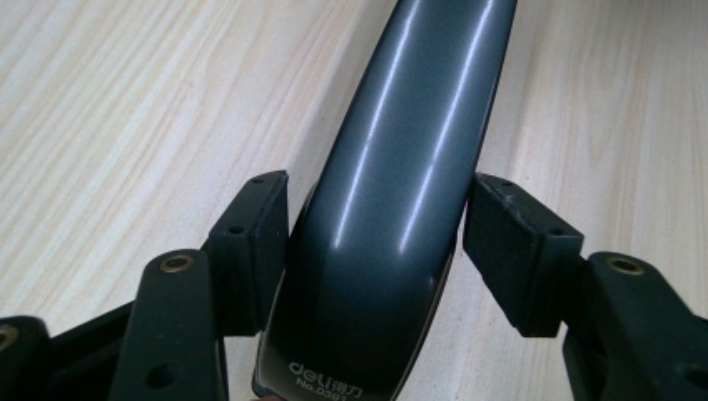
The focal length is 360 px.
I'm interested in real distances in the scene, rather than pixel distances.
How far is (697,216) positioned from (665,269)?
0.118 ft

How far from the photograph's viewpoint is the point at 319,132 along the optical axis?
178mm

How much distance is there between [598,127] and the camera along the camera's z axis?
0.624ft

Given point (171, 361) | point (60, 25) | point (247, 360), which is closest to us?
point (171, 361)

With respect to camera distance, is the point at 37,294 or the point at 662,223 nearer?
the point at 37,294

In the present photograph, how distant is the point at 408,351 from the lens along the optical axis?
0.293ft

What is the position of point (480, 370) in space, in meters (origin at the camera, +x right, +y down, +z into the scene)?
(0.051, 0.068, 0.145)

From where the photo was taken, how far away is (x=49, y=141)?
0.551ft

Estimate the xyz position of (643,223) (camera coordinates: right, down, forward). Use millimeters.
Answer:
(139, 11, 172)

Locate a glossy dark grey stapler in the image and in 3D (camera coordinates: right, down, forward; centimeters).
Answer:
(393,192), at (1.0, -0.2, 9.2)

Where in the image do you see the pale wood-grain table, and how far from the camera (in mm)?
(126, 101), 178 mm

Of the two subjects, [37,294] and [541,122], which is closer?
[37,294]

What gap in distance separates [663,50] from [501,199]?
0.696 feet

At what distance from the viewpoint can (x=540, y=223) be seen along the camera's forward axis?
0.253 feet

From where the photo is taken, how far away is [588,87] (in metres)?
0.199

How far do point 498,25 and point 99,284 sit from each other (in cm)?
17.6

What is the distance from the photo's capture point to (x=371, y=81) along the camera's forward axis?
4.12 inches

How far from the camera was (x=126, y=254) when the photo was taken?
15.2 centimetres

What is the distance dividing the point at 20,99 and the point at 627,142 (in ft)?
1.002
